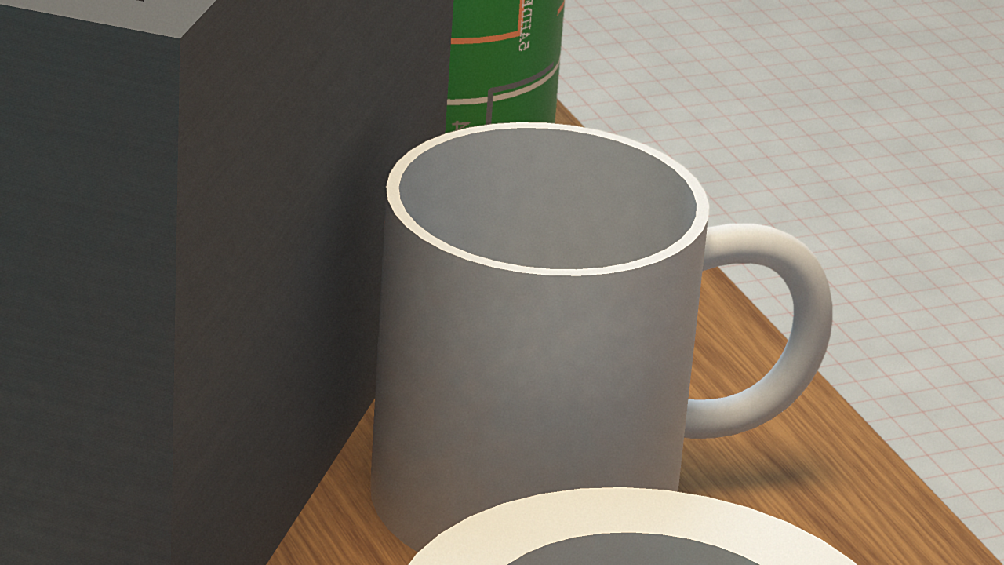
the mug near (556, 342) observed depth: 29.6in
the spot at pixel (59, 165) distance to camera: 26.3in
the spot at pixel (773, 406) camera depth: 32.0in
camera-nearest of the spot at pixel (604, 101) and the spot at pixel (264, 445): the spot at pixel (264, 445)
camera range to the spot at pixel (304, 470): 31.5in
